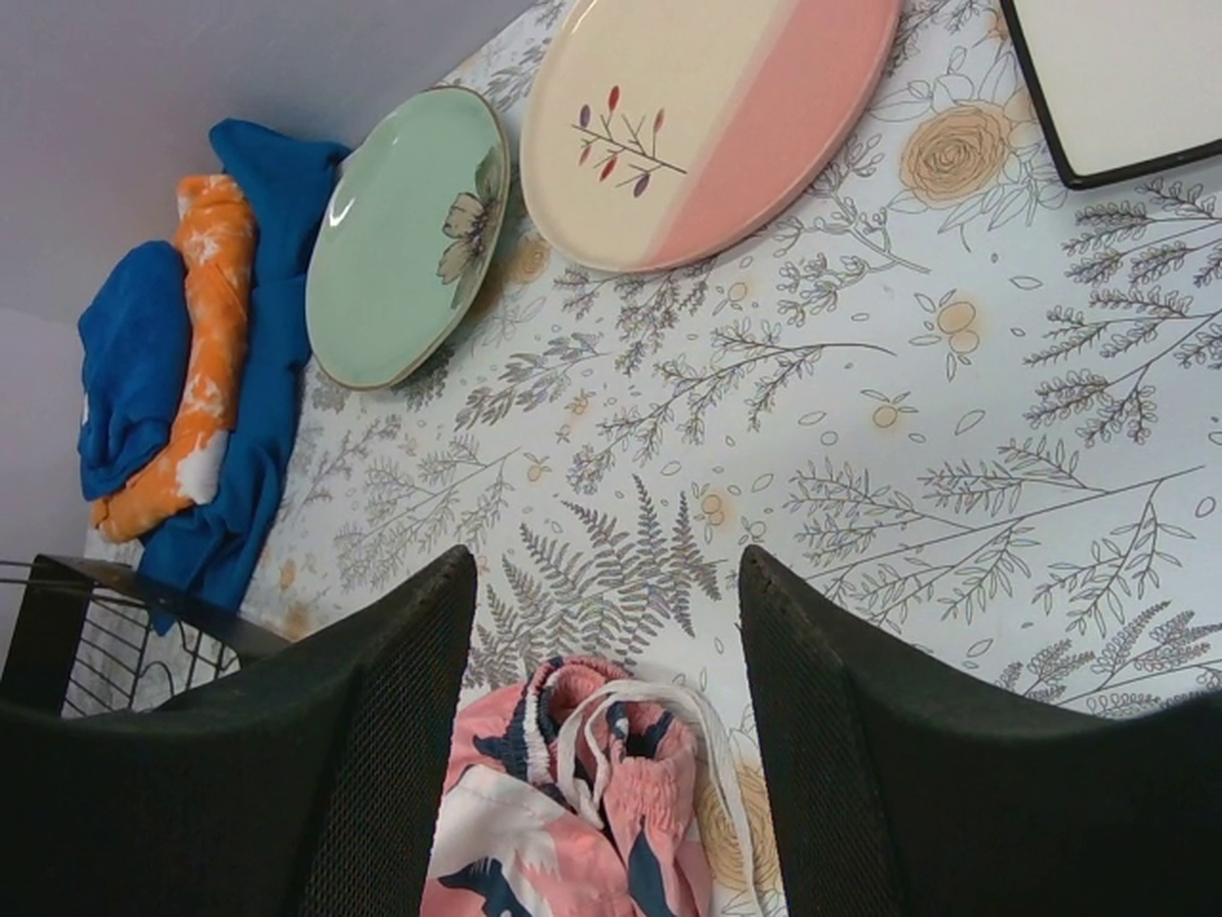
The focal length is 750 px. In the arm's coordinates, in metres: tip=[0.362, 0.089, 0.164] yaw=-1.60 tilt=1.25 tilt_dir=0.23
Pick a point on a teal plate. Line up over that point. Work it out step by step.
Teal plate: pixel (413, 218)
Where the gripper would land: (878, 618)
Gap right in the picture ≈ -0.267 m
Gap up in the picture ≈ 0.266 m
Picture right, in the arm's axes = (cos(yaw), sin(yaw)) = (cos(-1.60), sin(-1.60)) = (-0.029, -1.000)
Picture up, in the arm's axes = (-sin(yaw), cos(yaw)) = (1.000, -0.029)
Move = gap right × picture right + gap up × picture up = -0.267 × (-0.029, -1.000) + 0.266 × (1.000, -0.029) = (0.274, 0.259) m
Target = tip + move = (0.362, 0.089) + (0.274, 0.259) = (0.636, 0.348) m
Distance to move = √(0.274² + 0.259²) = 0.377 m
Lined up to begin with (within 0.02 m)? 0.377 ≥ 0.02, so no
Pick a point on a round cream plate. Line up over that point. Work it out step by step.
Round cream plate: pixel (684, 115)
Where the gripper would land: (878, 618)
Gap right in the picture ≈ -0.062 m
Gap up in the picture ≈ 0.237 m
Picture right, in the arm's axes = (cos(yaw), sin(yaw)) = (cos(-1.60), sin(-1.60)) = (-0.029, -1.000)
Picture up, in the arm's axes = (-sin(yaw), cos(yaw)) = (1.000, -0.029)
Move = gap right × picture right + gap up × picture up = -0.062 × (-0.029, -1.000) + 0.237 × (1.000, -0.029) = (0.239, 0.055) m
Target = tip + move = (0.362, 0.089) + (0.239, 0.055) = (0.601, 0.144) m
Distance to move = √(0.239² + 0.055²) = 0.245 m
Lined up to begin with (within 0.02 m)? 0.245 ≥ 0.02, so no
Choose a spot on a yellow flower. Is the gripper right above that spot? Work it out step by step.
Yellow flower: pixel (957, 153)
Where the gripper would land: (878, 618)
Gap right in the picture ≈ 0.050 m
Gap up in the picture ≈ 0.167 m
Picture right, in the arm's axes = (cos(yaw), sin(yaw)) = (cos(-1.60), sin(-1.60)) = (-0.029, -1.000)
Picture up, in the arm's axes = (-sin(yaw), cos(yaw)) = (1.000, -0.029)
Move = gap right × picture right + gap up × picture up = 0.050 × (-0.029, -1.000) + 0.167 × (1.000, -0.029) = (0.166, -0.055) m
Target = tip + move = (0.362, 0.089) + (0.166, -0.055) = (0.528, 0.034) m
Distance to move = √(0.166² + (-0.055)²) = 0.175 m
Lined up (within 0.02 m)? 0.175 ≥ 0.02, so no
